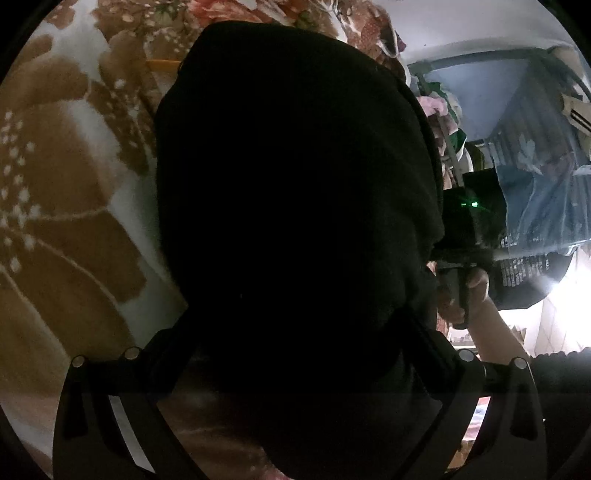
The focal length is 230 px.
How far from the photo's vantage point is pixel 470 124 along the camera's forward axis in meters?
1.10

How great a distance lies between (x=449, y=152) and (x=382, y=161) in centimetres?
87.7

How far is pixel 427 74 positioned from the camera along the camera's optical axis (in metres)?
0.67

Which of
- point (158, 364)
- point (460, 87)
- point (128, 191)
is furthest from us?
point (460, 87)

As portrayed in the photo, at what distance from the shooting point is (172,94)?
3.39 inches

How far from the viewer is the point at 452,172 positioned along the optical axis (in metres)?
0.70

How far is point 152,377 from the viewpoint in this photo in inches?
2.17

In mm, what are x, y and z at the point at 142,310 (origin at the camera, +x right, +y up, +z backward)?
(-70, -32, -82)

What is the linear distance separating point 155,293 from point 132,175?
0.06 metres

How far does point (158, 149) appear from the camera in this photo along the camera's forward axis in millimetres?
95

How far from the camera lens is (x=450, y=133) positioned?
673 millimetres

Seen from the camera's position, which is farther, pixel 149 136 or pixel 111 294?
pixel 149 136

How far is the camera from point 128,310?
7.7 cm

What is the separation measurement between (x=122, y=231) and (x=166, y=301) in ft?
0.13

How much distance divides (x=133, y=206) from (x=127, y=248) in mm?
20

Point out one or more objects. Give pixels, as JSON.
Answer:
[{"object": "floral blanket", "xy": [66, 229]}]

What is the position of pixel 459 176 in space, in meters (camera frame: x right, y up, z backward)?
(0.622, 0.248, -0.673)

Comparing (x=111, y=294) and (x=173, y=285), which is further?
(x=173, y=285)
